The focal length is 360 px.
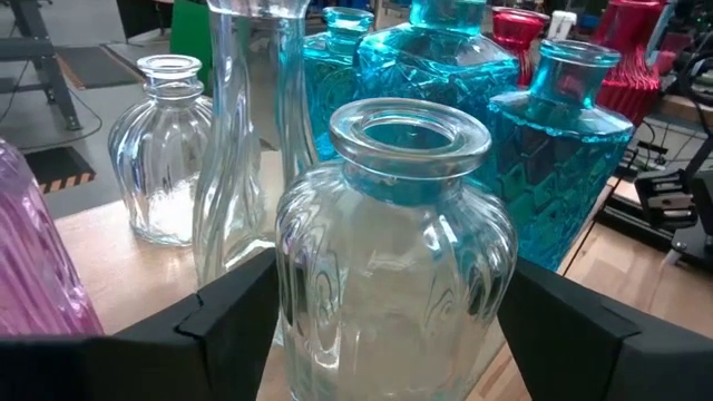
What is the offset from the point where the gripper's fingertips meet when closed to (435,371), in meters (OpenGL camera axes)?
(0.009, -0.023, 0.020)

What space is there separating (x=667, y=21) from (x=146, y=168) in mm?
1819

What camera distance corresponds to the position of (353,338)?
85 mm

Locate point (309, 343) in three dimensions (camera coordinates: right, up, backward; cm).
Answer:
(-1.3, -3.6, -9.2)

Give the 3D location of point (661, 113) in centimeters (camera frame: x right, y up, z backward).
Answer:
(103.0, 30.8, -121.5)

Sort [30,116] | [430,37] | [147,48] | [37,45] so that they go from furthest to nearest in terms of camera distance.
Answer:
[147,48] → [30,116] → [37,45] → [430,37]

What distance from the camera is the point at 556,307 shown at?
76 millimetres

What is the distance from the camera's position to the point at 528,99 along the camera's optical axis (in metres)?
0.16

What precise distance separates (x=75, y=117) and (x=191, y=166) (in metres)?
2.84

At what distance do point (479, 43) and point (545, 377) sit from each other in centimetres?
15.3

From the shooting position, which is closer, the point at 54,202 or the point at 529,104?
the point at 529,104

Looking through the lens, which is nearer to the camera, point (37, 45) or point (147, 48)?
point (37, 45)

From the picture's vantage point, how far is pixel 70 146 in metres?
2.15

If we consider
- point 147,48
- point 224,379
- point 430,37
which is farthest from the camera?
point 147,48

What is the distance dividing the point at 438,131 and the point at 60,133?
294.2 cm

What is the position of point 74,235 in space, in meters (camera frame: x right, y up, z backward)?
(-0.140, -0.016, -0.175)

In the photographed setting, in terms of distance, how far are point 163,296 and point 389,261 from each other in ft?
0.39

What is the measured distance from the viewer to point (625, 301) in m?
0.38

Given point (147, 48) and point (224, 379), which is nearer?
point (224, 379)

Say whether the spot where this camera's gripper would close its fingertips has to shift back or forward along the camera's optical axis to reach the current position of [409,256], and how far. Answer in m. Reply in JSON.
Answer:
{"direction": "back", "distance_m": 0.033}

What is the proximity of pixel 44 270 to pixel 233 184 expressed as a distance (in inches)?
2.24

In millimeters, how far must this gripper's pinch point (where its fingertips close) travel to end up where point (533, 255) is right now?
97

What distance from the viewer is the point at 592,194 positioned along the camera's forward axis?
0.16 meters

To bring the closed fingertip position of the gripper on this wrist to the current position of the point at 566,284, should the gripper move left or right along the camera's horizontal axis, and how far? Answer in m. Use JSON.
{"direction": "right", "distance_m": 0.036}

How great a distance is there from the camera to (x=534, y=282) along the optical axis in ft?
0.27

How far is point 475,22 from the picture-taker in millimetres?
172

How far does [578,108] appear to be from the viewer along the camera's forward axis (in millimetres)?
150
